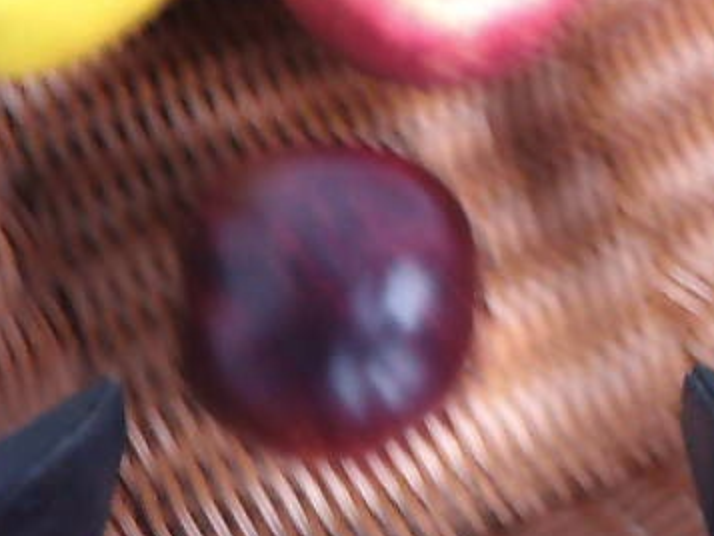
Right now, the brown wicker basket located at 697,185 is 102 mm from the gripper tips.
